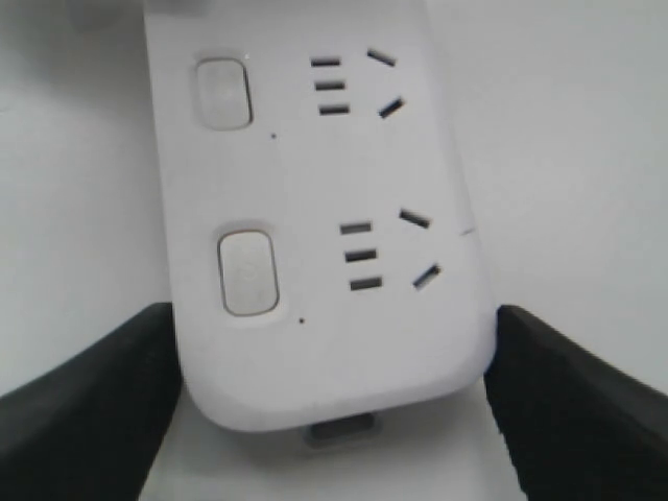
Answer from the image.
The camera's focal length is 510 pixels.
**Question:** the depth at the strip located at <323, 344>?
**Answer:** 0.097 metres

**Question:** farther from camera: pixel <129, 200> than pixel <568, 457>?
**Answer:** yes

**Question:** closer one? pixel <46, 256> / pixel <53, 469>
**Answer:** pixel <53, 469>

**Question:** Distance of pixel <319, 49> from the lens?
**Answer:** 0.117 metres

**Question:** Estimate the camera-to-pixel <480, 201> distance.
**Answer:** 0.150 metres

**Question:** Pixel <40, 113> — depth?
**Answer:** 0.134 metres

